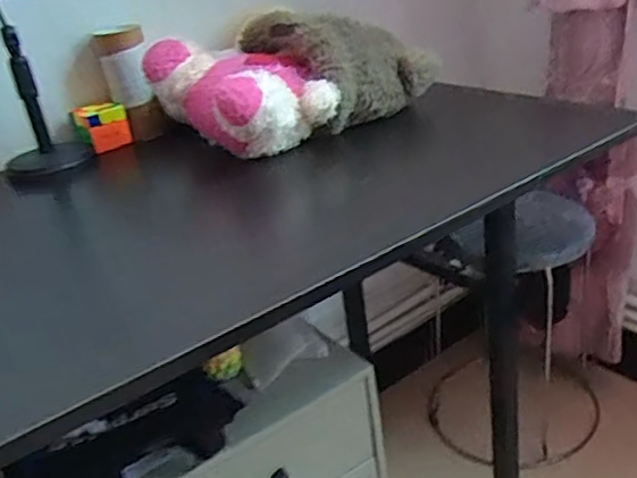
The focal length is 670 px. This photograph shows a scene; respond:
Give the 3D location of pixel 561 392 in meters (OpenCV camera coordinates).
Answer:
(0.503, 0.317, 1.347)

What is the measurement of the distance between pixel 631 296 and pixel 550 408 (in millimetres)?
283

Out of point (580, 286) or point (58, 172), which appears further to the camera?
point (580, 286)

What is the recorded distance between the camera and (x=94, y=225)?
88.9 centimetres

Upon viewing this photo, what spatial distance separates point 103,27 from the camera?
0.961 metres

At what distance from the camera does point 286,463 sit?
895mm

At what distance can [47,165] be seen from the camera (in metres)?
0.888

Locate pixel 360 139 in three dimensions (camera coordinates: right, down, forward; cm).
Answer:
(5.8, -13.6, 90.6)

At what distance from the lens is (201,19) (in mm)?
1054

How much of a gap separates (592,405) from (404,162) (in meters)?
0.743

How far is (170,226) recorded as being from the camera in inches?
35.43

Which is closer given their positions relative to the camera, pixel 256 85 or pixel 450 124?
pixel 256 85

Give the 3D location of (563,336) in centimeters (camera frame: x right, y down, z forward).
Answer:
(50.7, 20.2, 134.6)

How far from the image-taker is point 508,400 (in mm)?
1069

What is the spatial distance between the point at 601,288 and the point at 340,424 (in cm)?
67.8

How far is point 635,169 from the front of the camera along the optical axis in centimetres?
122.2

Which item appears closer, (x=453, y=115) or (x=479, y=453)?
(x=453, y=115)

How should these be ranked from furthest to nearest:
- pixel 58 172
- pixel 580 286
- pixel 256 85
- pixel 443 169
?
pixel 580 286, pixel 443 169, pixel 58 172, pixel 256 85

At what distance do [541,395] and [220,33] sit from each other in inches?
36.66

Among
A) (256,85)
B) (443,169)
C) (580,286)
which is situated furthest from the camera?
(580,286)

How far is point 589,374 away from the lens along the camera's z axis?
1371mm

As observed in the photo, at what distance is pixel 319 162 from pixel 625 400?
2.933 ft

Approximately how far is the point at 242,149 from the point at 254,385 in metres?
0.324
